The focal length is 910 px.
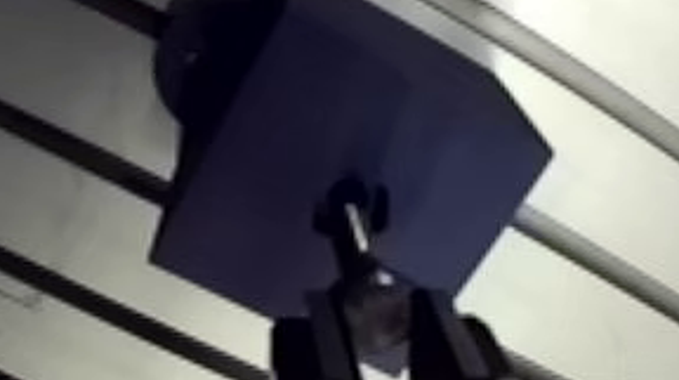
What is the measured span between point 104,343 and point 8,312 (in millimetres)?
37

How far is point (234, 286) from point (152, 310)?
9.3 cm

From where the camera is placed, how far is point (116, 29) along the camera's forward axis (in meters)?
0.269

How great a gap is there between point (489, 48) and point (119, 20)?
4.51 inches

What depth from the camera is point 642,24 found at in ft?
0.909

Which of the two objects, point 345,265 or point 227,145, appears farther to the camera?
point 227,145

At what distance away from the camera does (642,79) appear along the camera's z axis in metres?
0.284

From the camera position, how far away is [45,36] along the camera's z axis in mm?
269

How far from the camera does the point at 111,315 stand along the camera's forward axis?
0.313 m

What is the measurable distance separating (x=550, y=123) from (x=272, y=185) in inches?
4.47

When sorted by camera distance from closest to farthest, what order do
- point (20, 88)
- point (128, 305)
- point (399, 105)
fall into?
1. point (399, 105)
2. point (20, 88)
3. point (128, 305)

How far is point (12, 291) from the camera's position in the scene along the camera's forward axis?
0.996 ft

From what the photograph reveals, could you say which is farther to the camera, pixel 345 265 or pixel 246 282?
pixel 246 282

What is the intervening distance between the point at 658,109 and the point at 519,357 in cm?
10.5

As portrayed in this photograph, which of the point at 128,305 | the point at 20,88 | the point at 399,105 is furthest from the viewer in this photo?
the point at 128,305

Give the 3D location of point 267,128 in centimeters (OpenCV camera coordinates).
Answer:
(-1.7, -1.4, 21.1)

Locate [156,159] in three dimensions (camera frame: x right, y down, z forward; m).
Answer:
(-0.058, -0.010, 0.287)

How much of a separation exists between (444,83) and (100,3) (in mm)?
113

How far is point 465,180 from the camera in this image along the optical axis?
0.719 feet

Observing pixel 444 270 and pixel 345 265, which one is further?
pixel 444 270

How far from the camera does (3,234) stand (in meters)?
0.294

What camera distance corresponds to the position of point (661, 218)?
1.001 ft

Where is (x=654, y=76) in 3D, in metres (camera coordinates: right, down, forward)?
(0.104, -0.038, 0.284)
